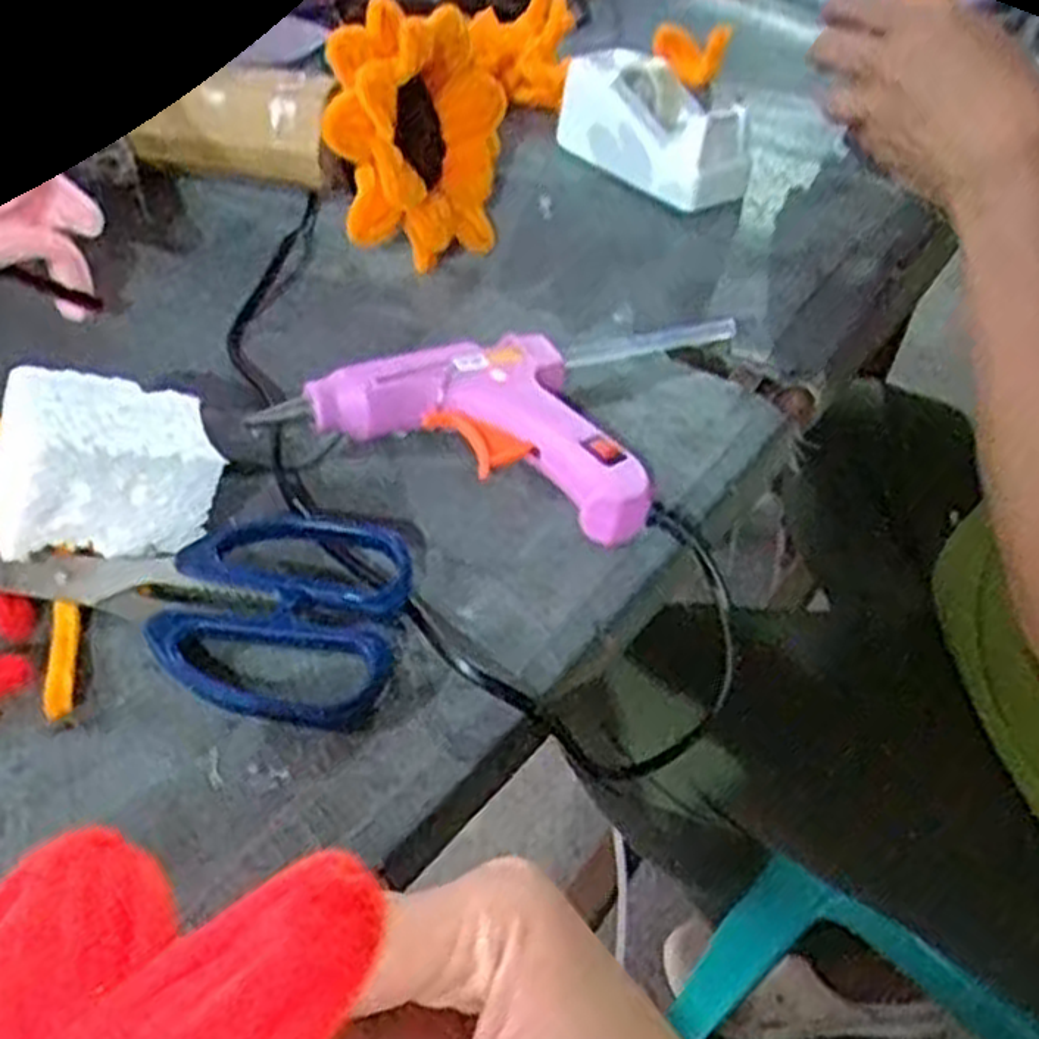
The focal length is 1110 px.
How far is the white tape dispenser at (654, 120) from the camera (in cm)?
55.6
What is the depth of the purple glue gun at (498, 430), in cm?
42.0
